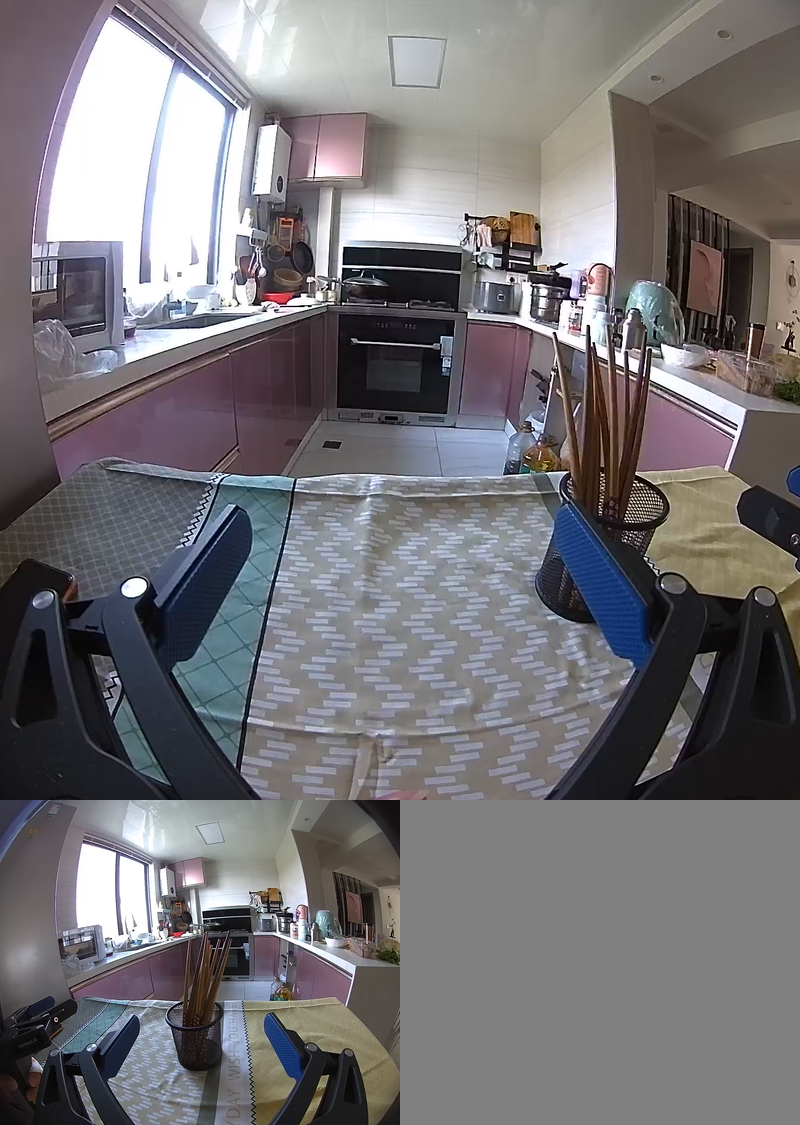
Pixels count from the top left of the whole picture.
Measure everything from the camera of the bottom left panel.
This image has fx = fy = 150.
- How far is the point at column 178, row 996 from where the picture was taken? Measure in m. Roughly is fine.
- 1.81 m
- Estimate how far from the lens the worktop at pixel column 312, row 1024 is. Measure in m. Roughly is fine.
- 0.27 m
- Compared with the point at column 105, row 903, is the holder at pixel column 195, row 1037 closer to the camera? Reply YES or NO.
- YES
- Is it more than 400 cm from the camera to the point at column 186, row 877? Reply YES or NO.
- NO
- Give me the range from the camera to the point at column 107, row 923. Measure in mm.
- 1475 mm
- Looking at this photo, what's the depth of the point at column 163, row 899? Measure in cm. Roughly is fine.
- 239 cm
